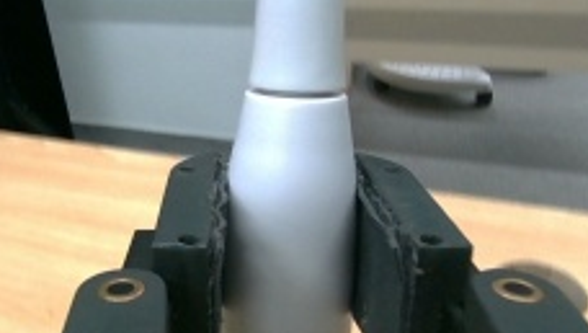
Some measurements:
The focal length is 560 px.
Which would the camera see as farther away: the electric toothbrush @ (x=297, y=194) or the spot at (x=81, y=73)? Answer in a sentence.
The spot at (x=81, y=73) is further away.

Which would the camera see as farther away: the spot at (x=310, y=269) or the spot at (x=73, y=60)? Answer in a sentence.
The spot at (x=73, y=60) is further away.

Which would the camera see as farther away: the spot at (x=357, y=290) or the spot at (x=563, y=68)? Answer in a sentence.
The spot at (x=563, y=68) is further away.

Which would the camera see as farther away: the spot at (x=532, y=125) or the spot at (x=192, y=305)? Answer in a sentence.
The spot at (x=532, y=125) is further away.

Based on this photo, what's the distance between the electric toothbrush @ (x=297, y=194) and the spot at (x=532, y=125)? Tell me briefly.
About 68.1 inches, straight-line.

